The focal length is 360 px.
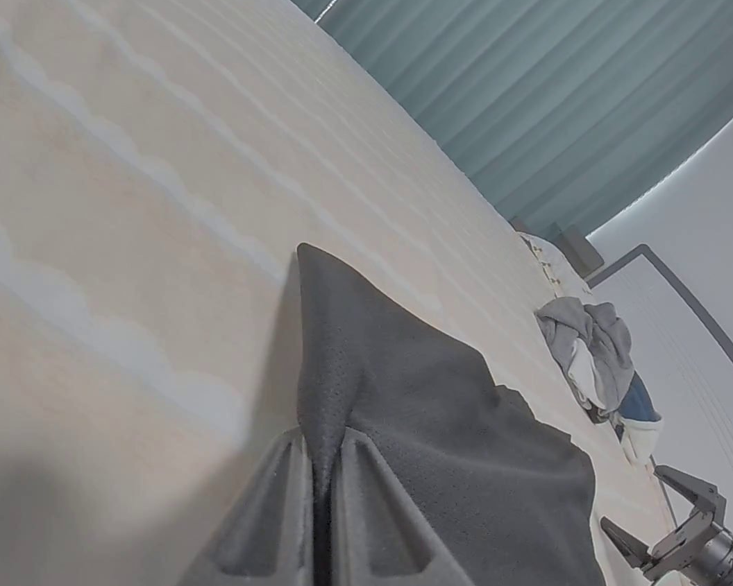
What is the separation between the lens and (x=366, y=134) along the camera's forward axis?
46.0cm

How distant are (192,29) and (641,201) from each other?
6.959 feet

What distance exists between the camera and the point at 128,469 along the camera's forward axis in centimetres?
7.4

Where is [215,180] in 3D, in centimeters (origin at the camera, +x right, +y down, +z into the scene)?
(-7.5, -5.6, 16.4)

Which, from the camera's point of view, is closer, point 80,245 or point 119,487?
point 119,487

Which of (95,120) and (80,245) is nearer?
(80,245)

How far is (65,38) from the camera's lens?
0.119 metres

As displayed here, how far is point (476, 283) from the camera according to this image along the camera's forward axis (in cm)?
43.8

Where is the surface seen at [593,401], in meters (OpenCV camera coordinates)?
(0.379, 0.185, 0.550)

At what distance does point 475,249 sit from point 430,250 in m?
0.227

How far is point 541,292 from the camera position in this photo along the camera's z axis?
938mm

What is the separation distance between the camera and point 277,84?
0.313 m

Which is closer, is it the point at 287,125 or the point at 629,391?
the point at 287,125

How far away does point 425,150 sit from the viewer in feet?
2.750

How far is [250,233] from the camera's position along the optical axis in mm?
164

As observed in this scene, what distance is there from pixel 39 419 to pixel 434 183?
25.13 inches

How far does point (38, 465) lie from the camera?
58 mm

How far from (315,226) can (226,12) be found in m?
0.354

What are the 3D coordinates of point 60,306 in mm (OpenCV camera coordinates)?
(-85, 6, 79)

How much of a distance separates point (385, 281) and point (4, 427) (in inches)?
8.51

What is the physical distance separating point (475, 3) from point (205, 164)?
5.171ft

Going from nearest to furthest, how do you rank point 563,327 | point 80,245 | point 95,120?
point 80,245 → point 95,120 → point 563,327

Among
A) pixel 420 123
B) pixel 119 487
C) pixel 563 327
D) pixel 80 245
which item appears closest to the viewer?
pixel 119 487
